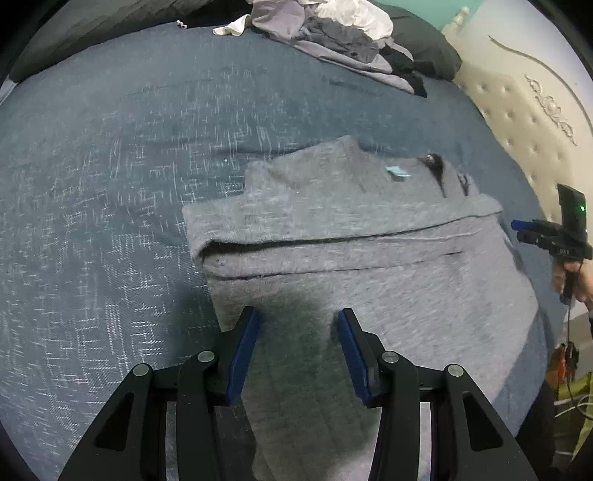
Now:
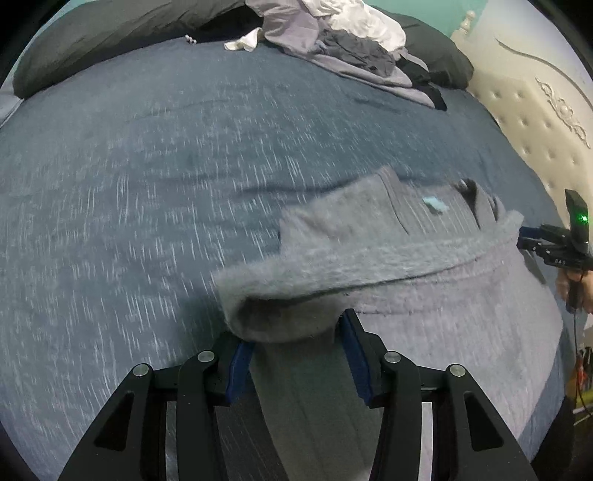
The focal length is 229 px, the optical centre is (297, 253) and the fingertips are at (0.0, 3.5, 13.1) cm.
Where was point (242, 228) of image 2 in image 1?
[213, 180]
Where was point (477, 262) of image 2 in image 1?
[437, 229]
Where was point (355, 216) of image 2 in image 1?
[314, 172]
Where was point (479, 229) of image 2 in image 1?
[444, 200]
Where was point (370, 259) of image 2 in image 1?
[322, 216]
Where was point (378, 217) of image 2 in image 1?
[336, 176]
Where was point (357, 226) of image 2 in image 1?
[315, 181]
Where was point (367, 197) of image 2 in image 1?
[326, 158]
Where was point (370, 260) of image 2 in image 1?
[322, 216]
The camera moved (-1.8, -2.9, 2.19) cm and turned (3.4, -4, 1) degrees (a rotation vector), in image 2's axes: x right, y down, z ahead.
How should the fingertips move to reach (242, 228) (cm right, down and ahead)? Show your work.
Match in image 1: (213, 180)
Lens distortion: too large to triangulate
Estimated depth ≈ 14.8 cm
Right of the camera = (x - centre x) × depth / focal length = (242 - 297) × 14.8 / 229 = -3.6 cm
Down from the camera = (y - centre y) × depth / focal length = (228 - 253) × 14.8 / 229 = -1.6 cm
From the fingertips = (right, down, depth) - fingertips = (-3.6, -1.6, 14.8) - (0.0, 3.5, 13.1) = (-3.6, -5.1, 1.7) cm
Between the fingers? no
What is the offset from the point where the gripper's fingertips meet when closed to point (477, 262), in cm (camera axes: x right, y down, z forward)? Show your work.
Match in image 1: (437, 229)
Lens distortion: too large to triangulate
Estimated depth ≈ 17.8 cm
Right of the camera ≈ 18.0 cm
Down from the camera ≈ 1.0 cm
From the fingertips = (right, down, depth) - fingertips = (18.0, 1.0, 17.8) - (0.0, 3.5, 13.1) = (18.0, -2.5, 4.7) cm
Between the fingers? no
